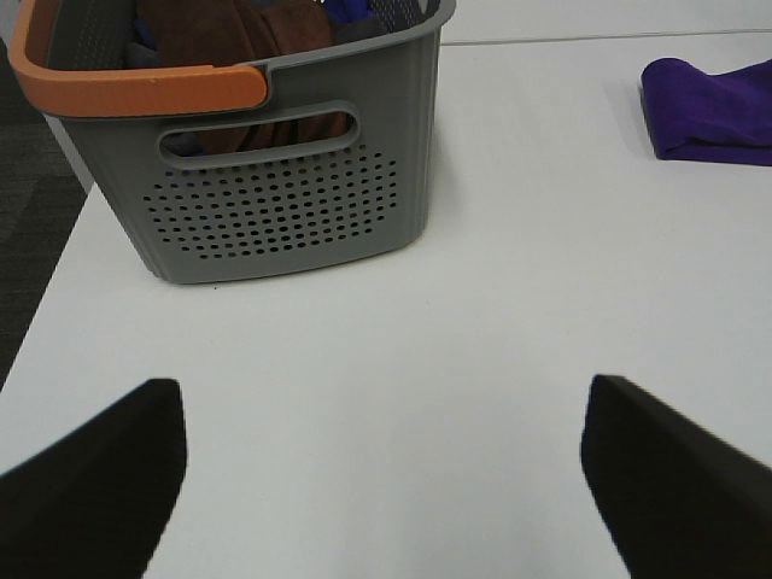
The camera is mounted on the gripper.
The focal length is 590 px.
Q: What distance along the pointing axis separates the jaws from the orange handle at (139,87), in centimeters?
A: The orange handle at (139,87): 21.3 centimeters.
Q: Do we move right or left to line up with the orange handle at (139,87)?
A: The orange handle at (139,87)? left.
